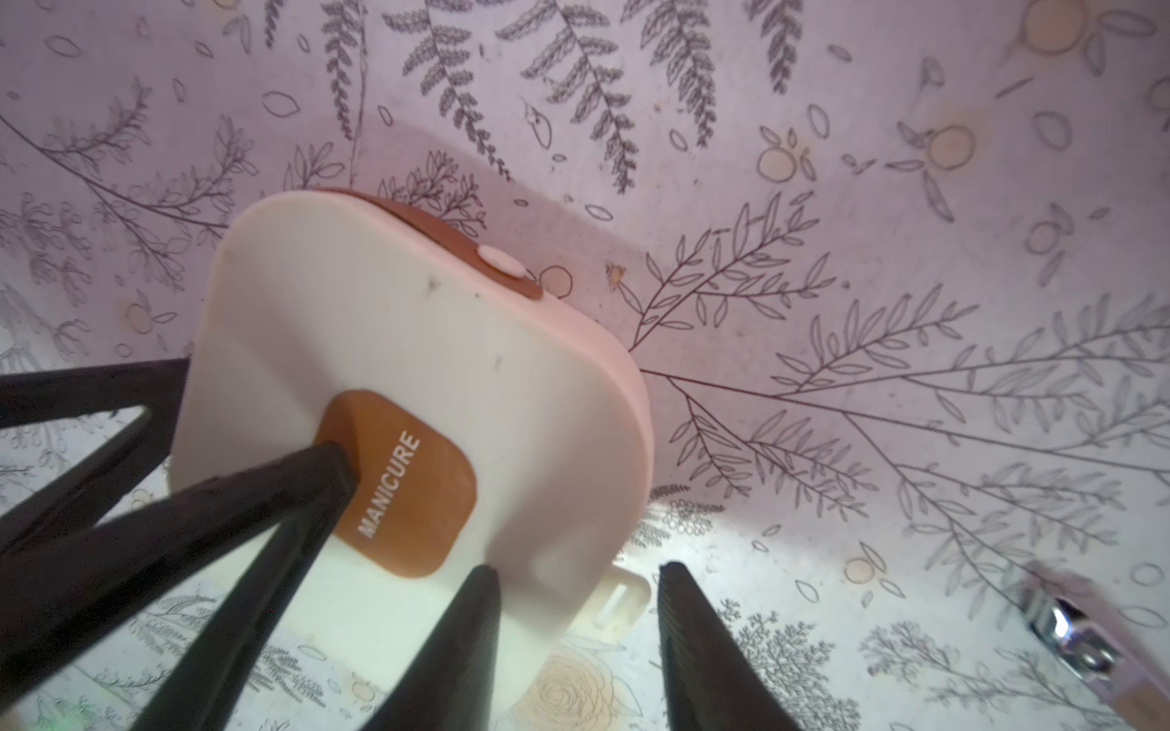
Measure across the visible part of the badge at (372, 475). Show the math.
True span: about 4.0 cm
Edge pixels: (315, 437), (459, 533)
Span in pixels = sqrt((459 - 315)^2 + (533 - 437)^2) = 173 px
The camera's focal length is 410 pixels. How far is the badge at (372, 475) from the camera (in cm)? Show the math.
Depth = focal length * true span / span in pixels = 410 * 4.0 / 173 = 9.5 cm
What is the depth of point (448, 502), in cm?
9.6
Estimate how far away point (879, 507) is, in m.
0.10
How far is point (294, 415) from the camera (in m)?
0.10
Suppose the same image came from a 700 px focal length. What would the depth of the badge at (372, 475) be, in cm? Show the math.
Depth = focal length * true span / span in pixels = 700 * 4.0 / 173 = 16.2 cm
